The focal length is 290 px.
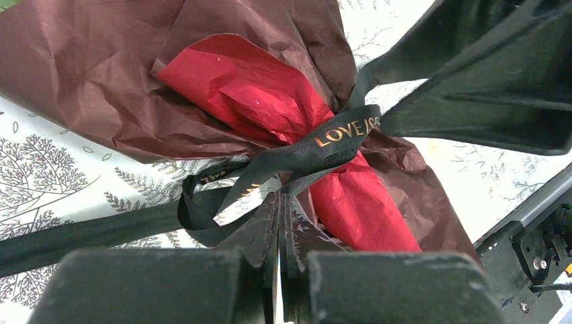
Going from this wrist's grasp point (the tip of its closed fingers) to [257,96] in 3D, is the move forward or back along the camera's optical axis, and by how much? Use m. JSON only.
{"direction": "forward", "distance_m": 0.022}

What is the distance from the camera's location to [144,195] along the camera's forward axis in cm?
20.5

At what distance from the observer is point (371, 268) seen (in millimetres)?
32

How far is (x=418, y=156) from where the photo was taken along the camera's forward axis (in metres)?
0.26

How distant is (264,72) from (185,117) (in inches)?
2.15

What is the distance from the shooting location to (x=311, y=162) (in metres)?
0.16

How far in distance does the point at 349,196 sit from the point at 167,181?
0.432 feet

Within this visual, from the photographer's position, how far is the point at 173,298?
0.03 meters

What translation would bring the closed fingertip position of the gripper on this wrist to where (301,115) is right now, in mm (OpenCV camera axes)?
(11, -50, 31)

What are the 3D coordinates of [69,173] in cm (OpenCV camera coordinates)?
(-14.5, 0.5, 19.1)

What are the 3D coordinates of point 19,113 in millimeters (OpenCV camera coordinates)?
(-173, -34, 185)

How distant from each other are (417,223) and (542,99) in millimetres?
138

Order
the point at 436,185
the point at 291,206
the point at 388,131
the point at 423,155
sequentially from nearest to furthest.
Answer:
the point at 291,206, the point at 388,131, the point at 436,185, the point at 423,155

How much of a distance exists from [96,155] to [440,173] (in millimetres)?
323

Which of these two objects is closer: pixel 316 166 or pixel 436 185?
pixel 316 166

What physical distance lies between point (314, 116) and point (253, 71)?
0.147 feet

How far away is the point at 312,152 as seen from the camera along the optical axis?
0.16 meters

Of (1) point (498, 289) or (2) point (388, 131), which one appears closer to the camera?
(2) point (388, 131)

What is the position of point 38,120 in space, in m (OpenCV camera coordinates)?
(-0.164, -0.029, 0.188)

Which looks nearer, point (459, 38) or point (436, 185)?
point (459, 38)

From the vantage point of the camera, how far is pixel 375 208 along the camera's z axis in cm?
19.3

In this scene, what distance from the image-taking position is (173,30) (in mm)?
155

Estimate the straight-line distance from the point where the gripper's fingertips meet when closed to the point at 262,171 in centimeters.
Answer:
3.0

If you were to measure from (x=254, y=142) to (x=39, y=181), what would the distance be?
0.462 ft

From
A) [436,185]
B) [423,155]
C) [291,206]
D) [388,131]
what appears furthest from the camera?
[423,155]

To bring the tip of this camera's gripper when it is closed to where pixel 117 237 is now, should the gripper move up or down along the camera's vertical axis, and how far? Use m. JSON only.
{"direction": "down", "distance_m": 0.030}

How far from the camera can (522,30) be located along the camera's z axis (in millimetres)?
103
